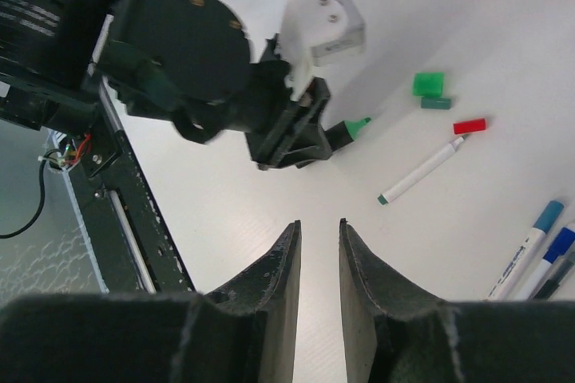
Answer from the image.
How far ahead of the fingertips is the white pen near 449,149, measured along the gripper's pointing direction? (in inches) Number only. 6.7
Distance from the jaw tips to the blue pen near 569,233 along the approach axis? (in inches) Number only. 3.0
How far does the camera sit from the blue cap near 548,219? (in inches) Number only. 12.0
